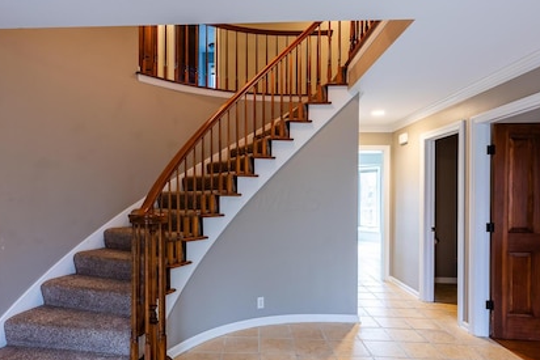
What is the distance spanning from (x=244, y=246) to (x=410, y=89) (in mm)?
2265

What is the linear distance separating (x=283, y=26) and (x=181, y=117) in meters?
2.80

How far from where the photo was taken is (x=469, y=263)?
3724 millimetres

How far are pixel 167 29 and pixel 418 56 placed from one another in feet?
9.78

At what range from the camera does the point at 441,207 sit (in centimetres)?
577

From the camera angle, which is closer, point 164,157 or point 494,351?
point 494,351

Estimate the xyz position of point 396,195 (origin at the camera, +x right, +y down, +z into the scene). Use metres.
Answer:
(1.83, 0.25, 5.58)

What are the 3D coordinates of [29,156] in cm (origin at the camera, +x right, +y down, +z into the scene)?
(-188, -18, 270)

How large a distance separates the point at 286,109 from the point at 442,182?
285cm

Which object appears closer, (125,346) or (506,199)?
(125,346)

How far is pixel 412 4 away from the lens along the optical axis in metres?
2.11

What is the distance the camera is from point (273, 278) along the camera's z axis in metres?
3.71

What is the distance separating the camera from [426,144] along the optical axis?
4722 mm

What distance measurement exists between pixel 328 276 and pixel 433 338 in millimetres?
1080

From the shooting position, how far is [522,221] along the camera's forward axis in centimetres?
359

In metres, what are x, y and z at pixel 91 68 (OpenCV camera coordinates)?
(-1.70, -1.04, 3.37)

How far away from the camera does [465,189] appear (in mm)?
3833

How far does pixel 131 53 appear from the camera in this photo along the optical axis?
384 centimetres

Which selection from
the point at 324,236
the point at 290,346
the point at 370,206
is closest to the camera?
the point at 290,346

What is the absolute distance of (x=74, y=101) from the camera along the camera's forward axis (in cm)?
316

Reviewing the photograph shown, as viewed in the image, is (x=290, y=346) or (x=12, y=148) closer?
(x=12, y=148)

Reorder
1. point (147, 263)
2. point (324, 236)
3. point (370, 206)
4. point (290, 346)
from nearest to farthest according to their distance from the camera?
point (147, 263) → point (290, 346) → point (324, 236) → point (370, 206)

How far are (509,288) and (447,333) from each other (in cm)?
69
